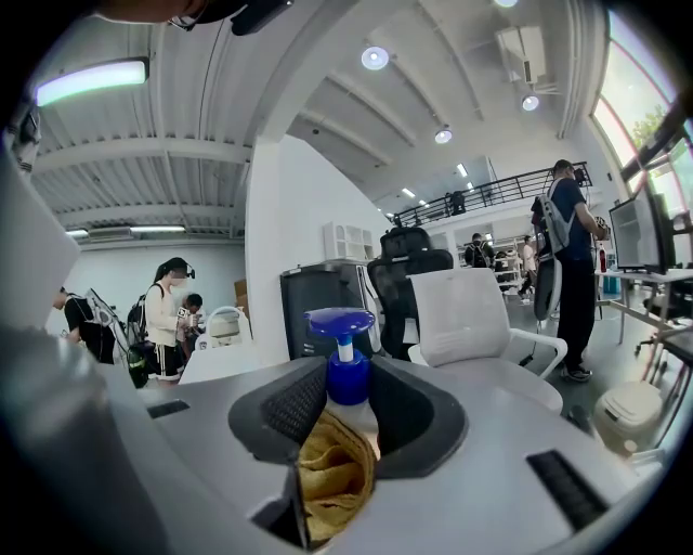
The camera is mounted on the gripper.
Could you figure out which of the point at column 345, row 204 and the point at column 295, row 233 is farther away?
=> the point at column 345, row 204
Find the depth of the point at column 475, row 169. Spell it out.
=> four hundred twenty-three centimetres
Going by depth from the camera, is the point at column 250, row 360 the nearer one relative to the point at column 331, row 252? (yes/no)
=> yes
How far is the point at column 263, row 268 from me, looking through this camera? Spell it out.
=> one hundred twenty-one centimetres
